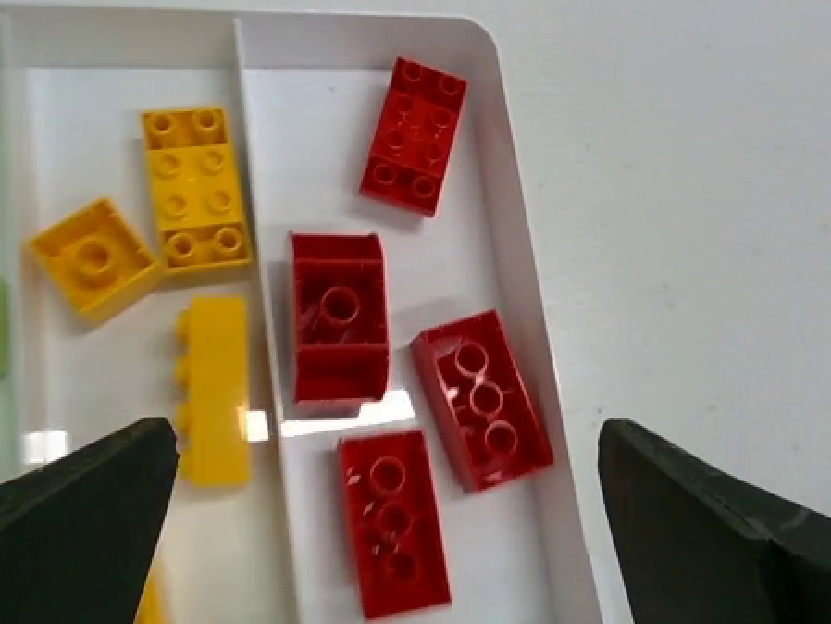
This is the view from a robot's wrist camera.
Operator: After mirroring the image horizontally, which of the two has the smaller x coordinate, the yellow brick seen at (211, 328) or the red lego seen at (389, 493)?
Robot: the red lego
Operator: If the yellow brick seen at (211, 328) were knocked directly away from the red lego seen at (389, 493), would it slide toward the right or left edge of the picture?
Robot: left
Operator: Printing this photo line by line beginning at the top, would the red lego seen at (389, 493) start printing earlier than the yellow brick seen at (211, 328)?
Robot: no
